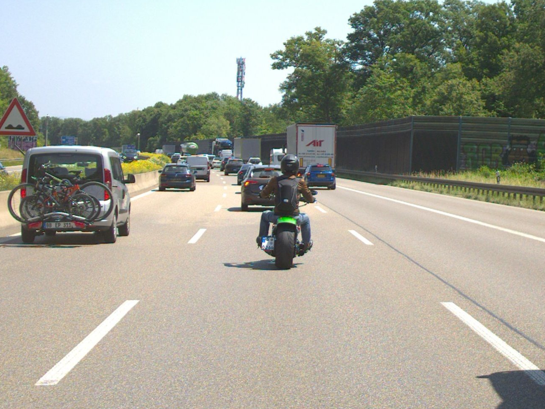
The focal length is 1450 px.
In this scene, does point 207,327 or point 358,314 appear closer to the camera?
point 207,327

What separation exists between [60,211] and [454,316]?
41.3ft

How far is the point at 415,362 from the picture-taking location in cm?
1121

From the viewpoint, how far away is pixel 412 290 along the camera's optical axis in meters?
17.7

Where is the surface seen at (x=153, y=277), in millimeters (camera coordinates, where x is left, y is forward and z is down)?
(1577, 19317, 960)

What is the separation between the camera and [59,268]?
20.9 meters

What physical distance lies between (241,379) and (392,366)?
1344 millimetres

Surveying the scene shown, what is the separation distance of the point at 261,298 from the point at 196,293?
3.13ft

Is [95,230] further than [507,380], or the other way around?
[95,230]

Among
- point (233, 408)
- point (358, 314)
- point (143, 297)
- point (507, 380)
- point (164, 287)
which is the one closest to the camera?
point (233, 408)

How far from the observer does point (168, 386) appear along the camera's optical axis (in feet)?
32.8

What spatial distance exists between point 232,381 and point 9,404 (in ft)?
5.71

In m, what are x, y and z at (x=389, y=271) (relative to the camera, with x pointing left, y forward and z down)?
(-1.69, 20.98, 0.96)

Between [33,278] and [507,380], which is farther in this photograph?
[33,278]

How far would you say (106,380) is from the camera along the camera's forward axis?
1030 cm

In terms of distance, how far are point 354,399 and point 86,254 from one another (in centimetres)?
1509

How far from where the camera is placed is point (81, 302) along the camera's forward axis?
15.9 m

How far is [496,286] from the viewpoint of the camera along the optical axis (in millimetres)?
18407

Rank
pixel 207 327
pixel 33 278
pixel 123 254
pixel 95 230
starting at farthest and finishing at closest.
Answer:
1. pixel 95 230
2. pixel 123 254
3. pixel 33 278
4. pixel 207 327

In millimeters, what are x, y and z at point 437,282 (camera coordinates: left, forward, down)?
(-2175, 19097, 1020)

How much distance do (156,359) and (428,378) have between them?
2.21m

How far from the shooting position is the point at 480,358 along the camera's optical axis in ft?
37.9

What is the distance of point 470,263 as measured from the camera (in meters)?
22.8
